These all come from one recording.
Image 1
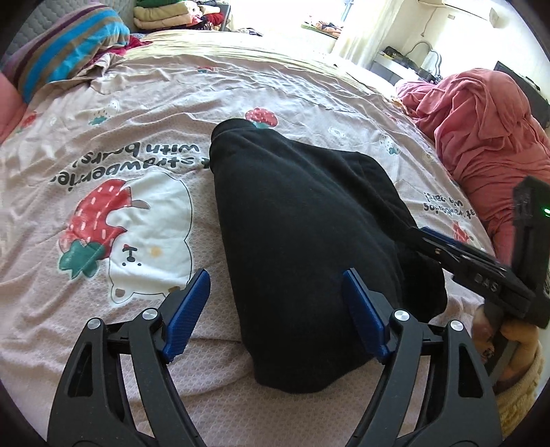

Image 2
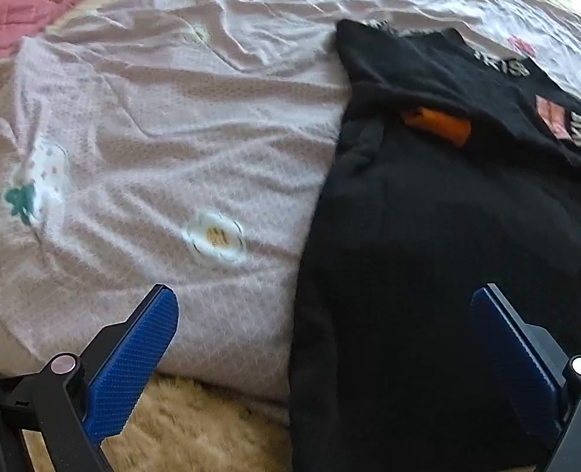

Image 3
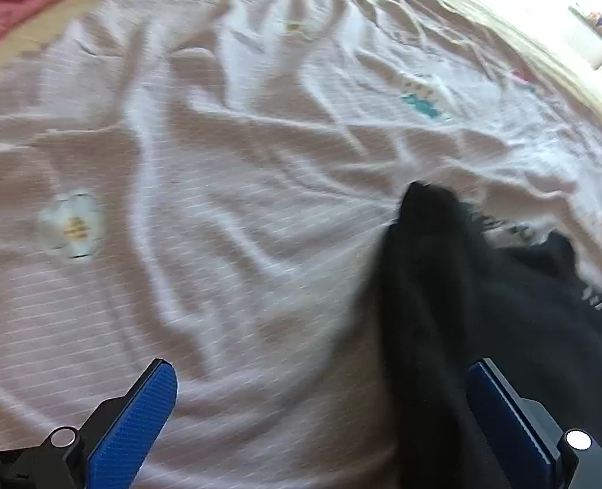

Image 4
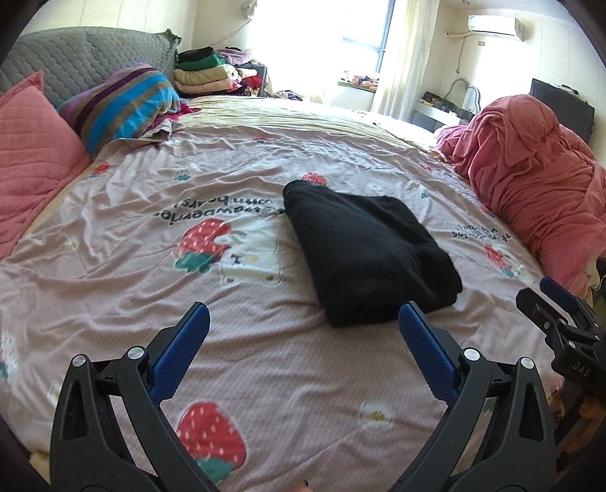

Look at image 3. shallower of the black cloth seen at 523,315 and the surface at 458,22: the black cloth seen at 523,315
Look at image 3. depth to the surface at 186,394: 120 mm
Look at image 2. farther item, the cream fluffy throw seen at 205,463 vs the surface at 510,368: the cream fluffy throw seen at 205,463
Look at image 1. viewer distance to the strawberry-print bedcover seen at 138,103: 271 mm
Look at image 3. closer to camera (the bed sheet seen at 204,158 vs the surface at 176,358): the surface at 176,358
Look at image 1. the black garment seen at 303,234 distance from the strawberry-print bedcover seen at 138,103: 359 mm
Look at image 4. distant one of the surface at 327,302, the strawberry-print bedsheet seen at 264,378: the surface at 327,302
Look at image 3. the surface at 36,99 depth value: 160 mm
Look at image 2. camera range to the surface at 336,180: 194 mm
